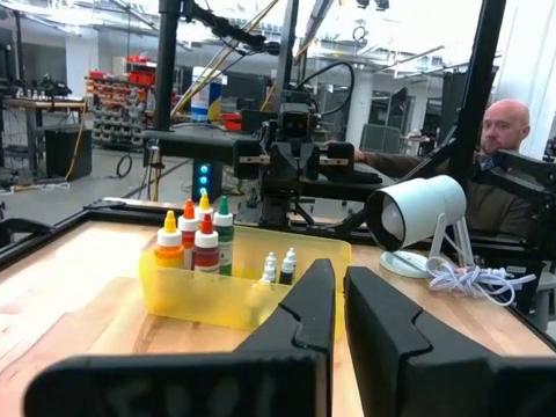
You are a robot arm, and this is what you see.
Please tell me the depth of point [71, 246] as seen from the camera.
It's about 50cm away.
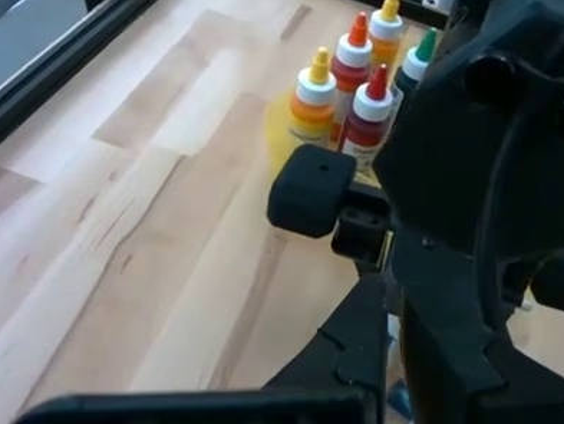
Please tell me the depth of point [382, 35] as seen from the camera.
It's about 39cm away.
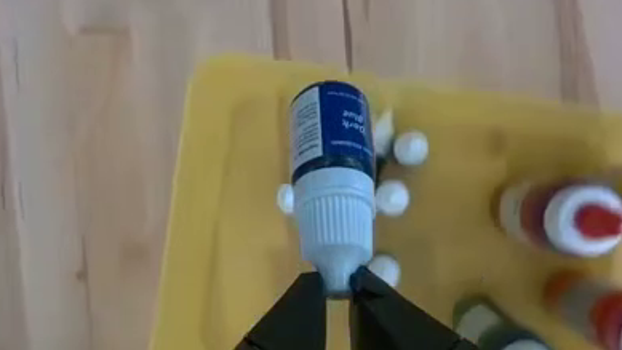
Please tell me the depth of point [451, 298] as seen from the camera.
It's about 31cm away.
